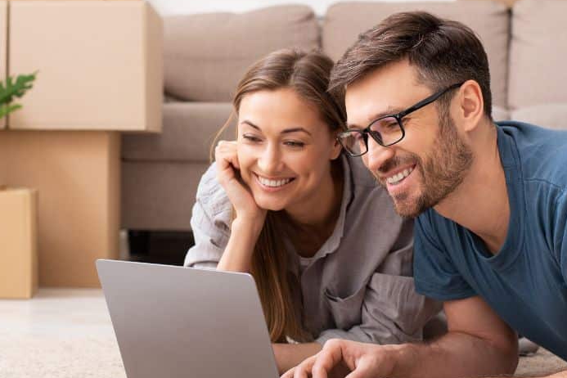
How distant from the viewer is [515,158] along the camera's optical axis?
139 centimetres

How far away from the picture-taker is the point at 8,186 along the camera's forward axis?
10.4ft

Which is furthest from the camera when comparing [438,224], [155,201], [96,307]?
[155,201]

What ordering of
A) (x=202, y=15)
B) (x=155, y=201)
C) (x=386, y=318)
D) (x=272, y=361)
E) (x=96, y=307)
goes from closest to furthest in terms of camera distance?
(x=272, y=361) → (x=386, y=318) → (x=96, y=307) → (x=155, y=201) → (x=202, y=15)

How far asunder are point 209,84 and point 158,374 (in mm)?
2610

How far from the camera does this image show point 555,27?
156 inches

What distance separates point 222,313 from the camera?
4.13 feet

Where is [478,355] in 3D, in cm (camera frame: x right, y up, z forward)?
(30, -26, 160)

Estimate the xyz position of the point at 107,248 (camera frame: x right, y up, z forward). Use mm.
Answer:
(-538, -181, 3147)

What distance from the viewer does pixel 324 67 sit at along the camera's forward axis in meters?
1.73

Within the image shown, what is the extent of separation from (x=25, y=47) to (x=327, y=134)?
64.1 inches

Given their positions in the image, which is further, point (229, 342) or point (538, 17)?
point (538, 17)

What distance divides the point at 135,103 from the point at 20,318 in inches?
31.9

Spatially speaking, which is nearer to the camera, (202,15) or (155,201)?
(155,201)

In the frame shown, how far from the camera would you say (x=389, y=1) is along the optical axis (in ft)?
15.0

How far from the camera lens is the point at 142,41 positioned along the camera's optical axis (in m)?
3.07

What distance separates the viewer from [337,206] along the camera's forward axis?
1.82 m

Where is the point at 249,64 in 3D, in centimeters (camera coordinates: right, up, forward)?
(-13, 48, 396)

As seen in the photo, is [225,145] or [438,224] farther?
[225,145]

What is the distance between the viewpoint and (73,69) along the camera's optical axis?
307cm

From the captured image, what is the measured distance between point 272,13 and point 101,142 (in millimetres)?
1204

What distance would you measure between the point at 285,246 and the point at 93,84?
1419 mm

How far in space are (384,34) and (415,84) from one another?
9cm
